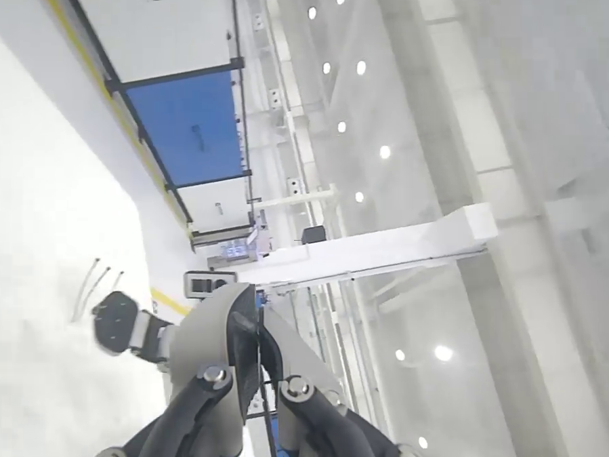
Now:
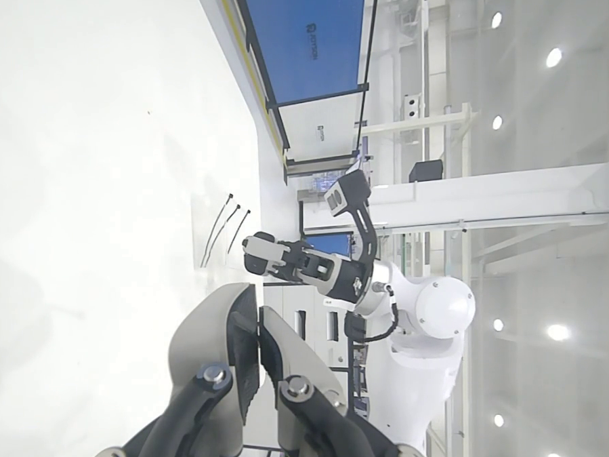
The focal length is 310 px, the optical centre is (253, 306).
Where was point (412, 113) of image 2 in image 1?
[295, 191]
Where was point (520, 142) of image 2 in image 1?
[377, 207]
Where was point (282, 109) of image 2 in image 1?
[180, 190]
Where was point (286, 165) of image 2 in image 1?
[192, 236]
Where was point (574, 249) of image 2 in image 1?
[435, 283]
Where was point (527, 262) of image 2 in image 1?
[405, 299]
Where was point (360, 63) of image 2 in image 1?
[242, 155]
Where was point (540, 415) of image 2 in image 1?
[451, 430]
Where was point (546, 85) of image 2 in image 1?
[385, 170]
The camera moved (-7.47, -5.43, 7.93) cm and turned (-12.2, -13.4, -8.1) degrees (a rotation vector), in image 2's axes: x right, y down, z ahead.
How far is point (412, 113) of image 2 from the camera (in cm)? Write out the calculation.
Match in image 1: (295, 191)
Lens distortion: small
Without the rotation = (295, 191) rotated by (12.2, 13.4, 8.1) degrees = (407, 110)
Disparity in x = 407 - 412 = -5 px, too small to triangulate
Depth by eye ≈ 411.9 cm
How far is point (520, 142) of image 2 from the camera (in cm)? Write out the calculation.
Match in image 1: (377, 207)
Lens distortion: too large to triangulate
Depth by eye ≈ 330.0 cm
